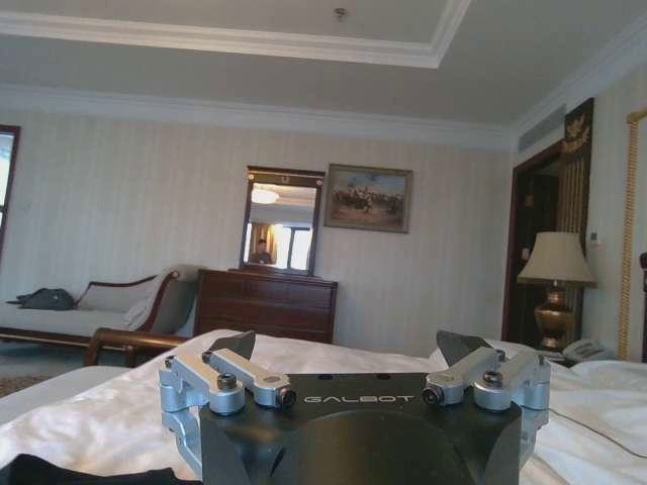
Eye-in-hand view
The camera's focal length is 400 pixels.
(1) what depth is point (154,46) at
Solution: 282.0 centimeters
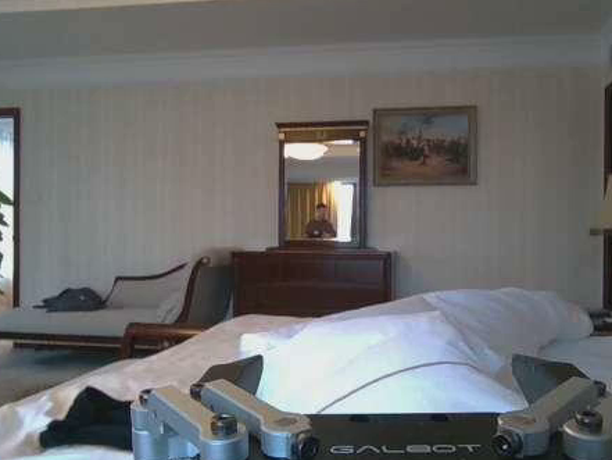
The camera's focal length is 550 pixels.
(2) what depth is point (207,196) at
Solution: 438.9 centimeters
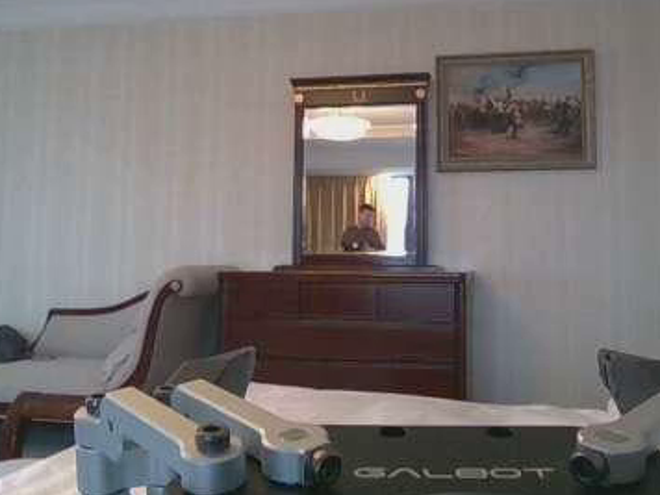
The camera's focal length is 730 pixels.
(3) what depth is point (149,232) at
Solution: 392.2 centimeters
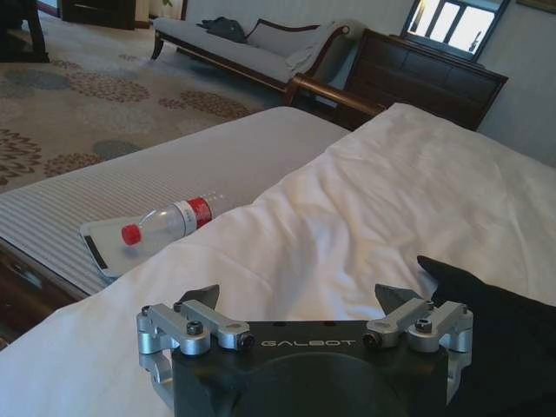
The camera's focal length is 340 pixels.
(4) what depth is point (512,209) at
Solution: 72.8 centimeters
